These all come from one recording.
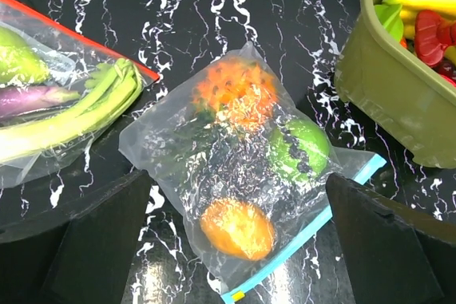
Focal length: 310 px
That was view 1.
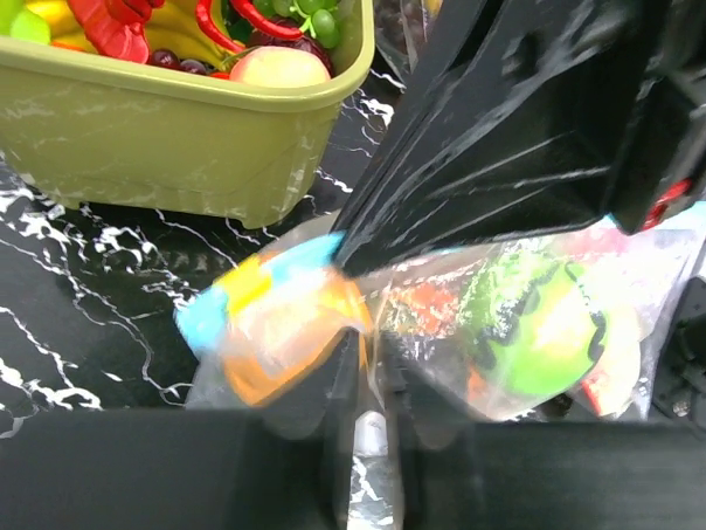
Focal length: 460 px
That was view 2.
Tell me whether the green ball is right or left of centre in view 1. Right.
